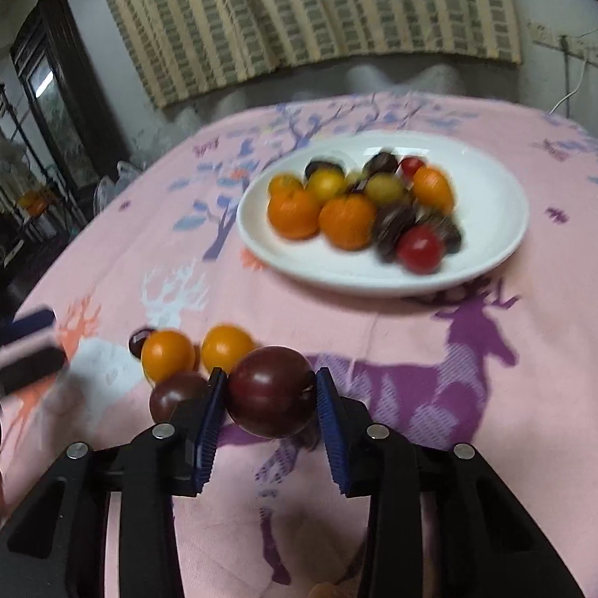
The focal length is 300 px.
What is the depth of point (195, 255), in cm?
28.8
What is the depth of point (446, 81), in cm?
62.5
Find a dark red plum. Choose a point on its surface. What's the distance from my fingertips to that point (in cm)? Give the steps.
Where the fingertips would meet: pixel (274, 382), depth ≈ 12.9 cm
Dark red plum: pixel (271, 391), depth ≈ 10.6 cm
Forward = object depth - fingertip depth = 10.6 - 12.9 = -2.3 cm
Right of the fingertips ≈ -0.1 cm
Down from the fingertips ≈ -0.3 cm
Total distance = √(forward² + right² + down²) = √((-2.3)² + (-0.1)² + (-0.3)²) = 2.3 cm
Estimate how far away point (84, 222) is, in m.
1.776
